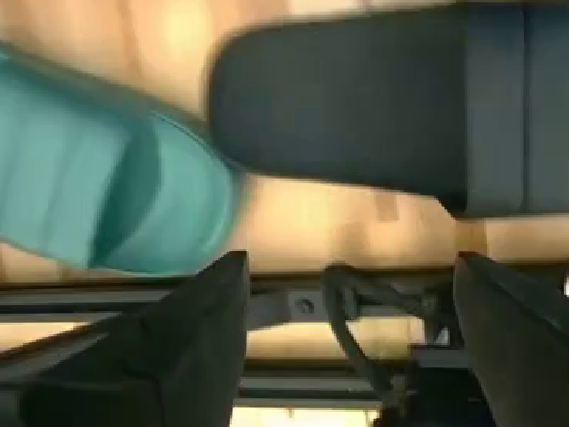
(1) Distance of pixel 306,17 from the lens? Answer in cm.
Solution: Around 25.1 cm.
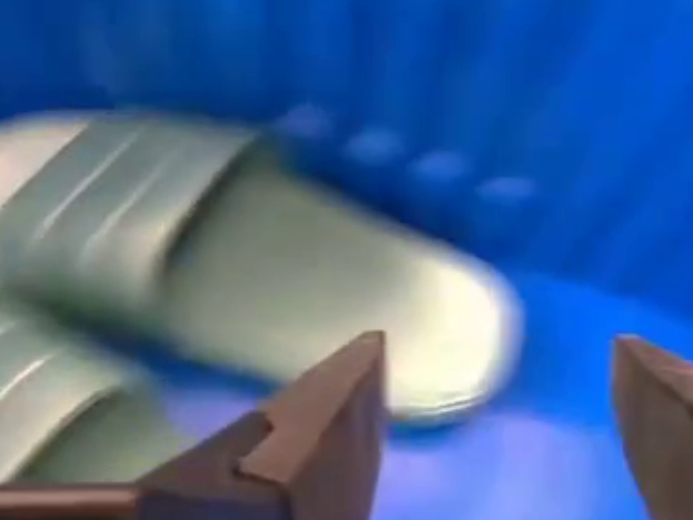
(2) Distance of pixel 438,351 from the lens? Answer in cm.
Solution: Around 24.8 cm.
